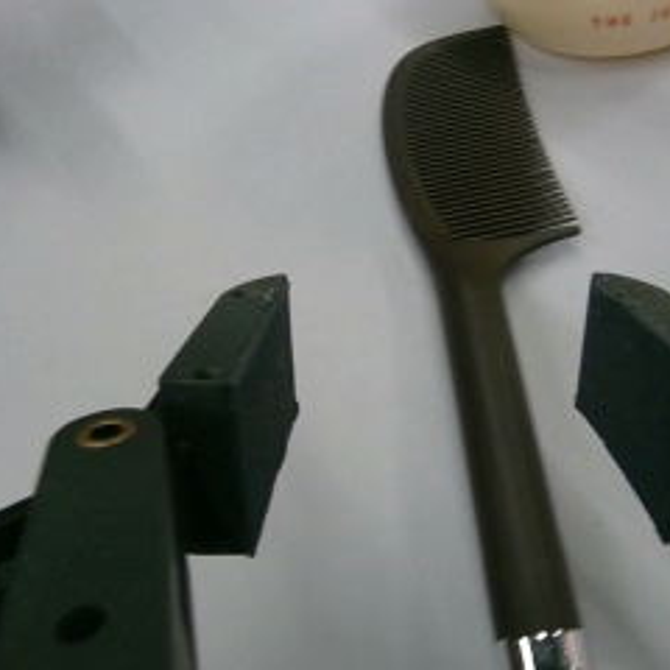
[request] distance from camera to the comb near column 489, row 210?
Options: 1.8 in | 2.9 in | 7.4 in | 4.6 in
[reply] 7.4 in
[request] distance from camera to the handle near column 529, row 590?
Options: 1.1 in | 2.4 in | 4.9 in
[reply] 4.9 in
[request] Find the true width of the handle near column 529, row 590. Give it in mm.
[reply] 16 mm
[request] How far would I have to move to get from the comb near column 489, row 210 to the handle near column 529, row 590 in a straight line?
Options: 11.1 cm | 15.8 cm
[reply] 11.1 cm
